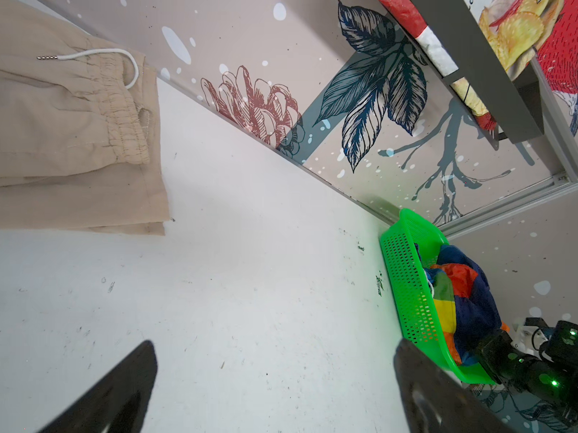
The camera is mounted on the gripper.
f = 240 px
Q: How far is the beige shorts at (23, 131) laterally from where the fingertips are? Round it.
A: I'd say 10 inches to the left.
Q: The beige shorts at (23, 131): how far above or below the gripper axis, as the wrist camera sees it? Round it.
A: A correction of 2 inches up.
Q: gripper pushed 10 inches where it points... still short of the beige shorts at (23, 131)? Reply YES or NO.
A: NO
